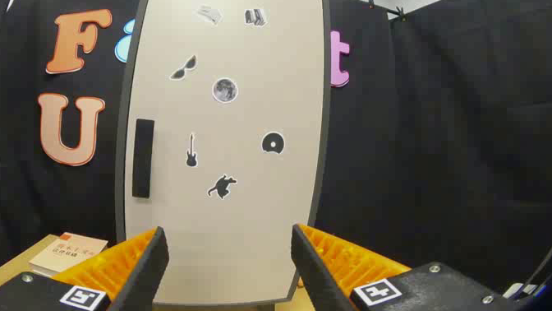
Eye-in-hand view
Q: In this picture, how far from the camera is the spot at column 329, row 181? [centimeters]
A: 111.4
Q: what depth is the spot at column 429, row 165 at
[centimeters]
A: 97.6
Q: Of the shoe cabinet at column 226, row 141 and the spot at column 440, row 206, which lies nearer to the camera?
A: shoe cabinet at column 226, row 141
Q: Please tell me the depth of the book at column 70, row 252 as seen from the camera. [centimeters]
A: 54.0
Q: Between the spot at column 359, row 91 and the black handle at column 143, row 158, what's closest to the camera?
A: black handle at column 143, row 158
